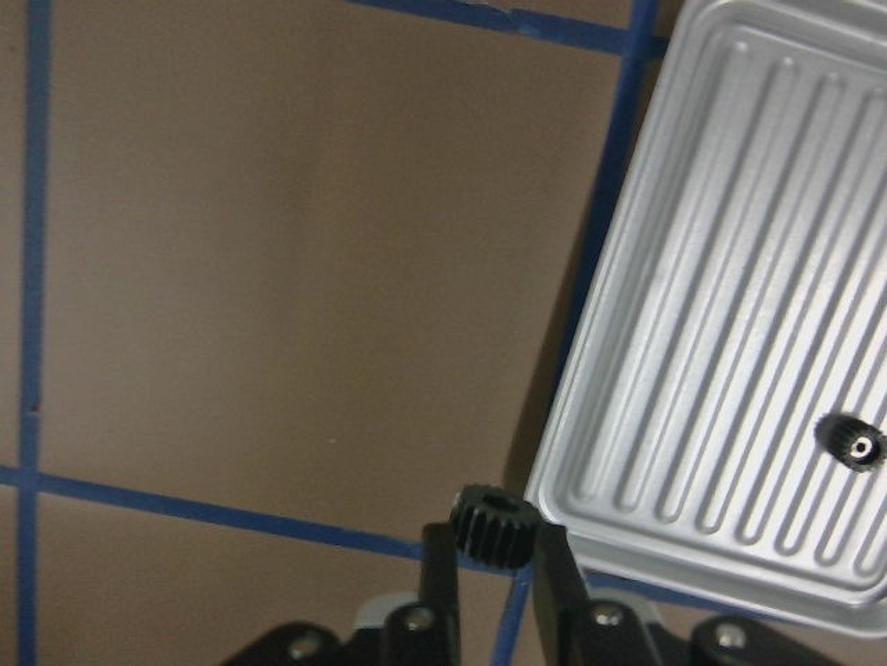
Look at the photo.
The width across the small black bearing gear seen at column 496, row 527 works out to 2.0 centimeters.
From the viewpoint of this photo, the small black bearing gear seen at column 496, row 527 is 14.7 centimeters away.
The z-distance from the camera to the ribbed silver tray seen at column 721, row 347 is 28.1 centimeters.
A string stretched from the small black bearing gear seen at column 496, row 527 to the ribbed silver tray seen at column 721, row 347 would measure 17.6 centimeters.
